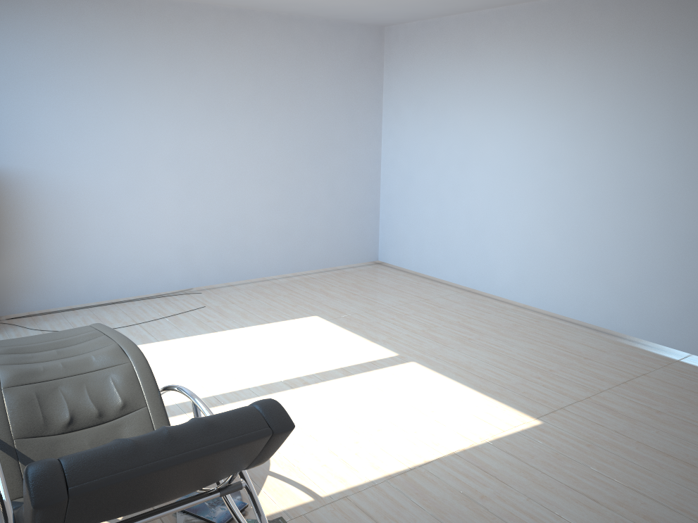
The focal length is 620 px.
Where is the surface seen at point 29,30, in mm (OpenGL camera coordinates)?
(-2745, 1988, -5372)

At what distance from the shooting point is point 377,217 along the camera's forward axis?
8.03 metres

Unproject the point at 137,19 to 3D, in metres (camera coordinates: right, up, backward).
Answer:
(-1.99, 2.28, -5.87)

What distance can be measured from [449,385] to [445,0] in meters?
3.61

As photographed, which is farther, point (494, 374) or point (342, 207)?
point (342, 207)

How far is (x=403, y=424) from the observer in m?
3.86

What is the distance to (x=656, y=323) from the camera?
5.22 metres

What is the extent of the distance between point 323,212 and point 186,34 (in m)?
2.50

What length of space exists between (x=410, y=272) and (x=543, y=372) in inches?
124

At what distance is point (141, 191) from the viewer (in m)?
6.19

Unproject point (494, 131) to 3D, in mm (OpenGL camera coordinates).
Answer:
(1486, 1321, -6365)

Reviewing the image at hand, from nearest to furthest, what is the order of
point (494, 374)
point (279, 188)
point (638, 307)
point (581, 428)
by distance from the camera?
point (581, 428) → point (494, 374) → point (638, 307) → point (279, 188)

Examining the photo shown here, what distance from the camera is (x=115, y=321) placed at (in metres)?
5.70

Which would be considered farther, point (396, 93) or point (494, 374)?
point (396, 93)

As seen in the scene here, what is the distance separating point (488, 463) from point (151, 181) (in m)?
4.36

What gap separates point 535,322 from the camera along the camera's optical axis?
19.3 feet

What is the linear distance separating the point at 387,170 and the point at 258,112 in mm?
1863

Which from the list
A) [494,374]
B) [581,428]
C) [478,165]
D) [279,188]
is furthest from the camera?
[279,188]

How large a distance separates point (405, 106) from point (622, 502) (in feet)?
17.4

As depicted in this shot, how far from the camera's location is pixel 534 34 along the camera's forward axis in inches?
230

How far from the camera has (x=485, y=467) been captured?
3395 mm

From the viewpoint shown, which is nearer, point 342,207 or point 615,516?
point 615,516

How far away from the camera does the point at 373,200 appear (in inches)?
313
